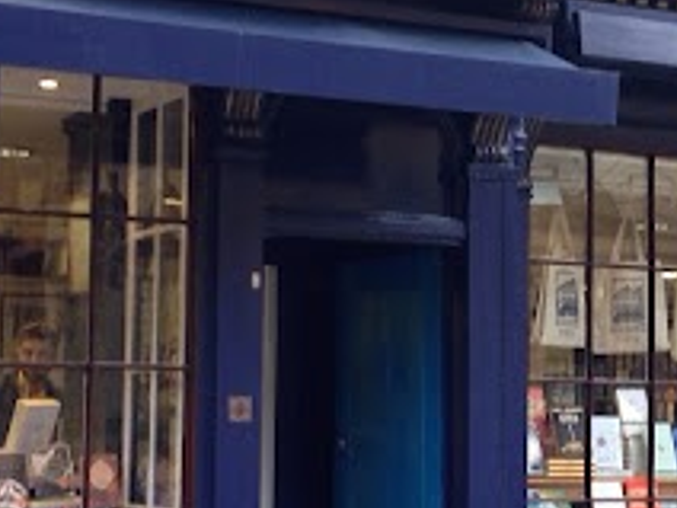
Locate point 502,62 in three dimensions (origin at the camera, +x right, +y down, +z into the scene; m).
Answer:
(0.60, -0.70, 7.00)

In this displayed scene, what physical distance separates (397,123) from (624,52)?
3.24 feet

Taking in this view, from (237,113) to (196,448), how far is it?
130 centimetres

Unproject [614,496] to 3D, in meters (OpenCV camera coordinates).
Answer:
(1.24, 1.09, 8.50)

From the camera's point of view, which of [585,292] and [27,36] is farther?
[585,292]

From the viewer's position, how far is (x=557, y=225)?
8.50 metres

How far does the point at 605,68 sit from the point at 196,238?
1.97 meters

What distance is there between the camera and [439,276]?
809 centimetres

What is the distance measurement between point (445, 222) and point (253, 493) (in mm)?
1393

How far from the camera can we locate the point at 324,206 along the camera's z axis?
25.4 feet

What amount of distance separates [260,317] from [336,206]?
587 millimetres

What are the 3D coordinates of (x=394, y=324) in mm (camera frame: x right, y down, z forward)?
(243, 305, 8291)

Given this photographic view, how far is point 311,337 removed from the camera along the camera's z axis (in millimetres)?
8786

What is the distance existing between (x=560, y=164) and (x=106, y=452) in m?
2.47

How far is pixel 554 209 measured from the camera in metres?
8.50

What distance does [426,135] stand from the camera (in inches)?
313

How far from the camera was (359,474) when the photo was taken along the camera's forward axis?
8.48 m

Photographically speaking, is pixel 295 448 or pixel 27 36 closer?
pixel 27 36

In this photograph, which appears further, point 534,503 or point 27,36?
point 534,503

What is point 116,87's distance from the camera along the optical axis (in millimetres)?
7466

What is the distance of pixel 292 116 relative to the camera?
7686 millimetres
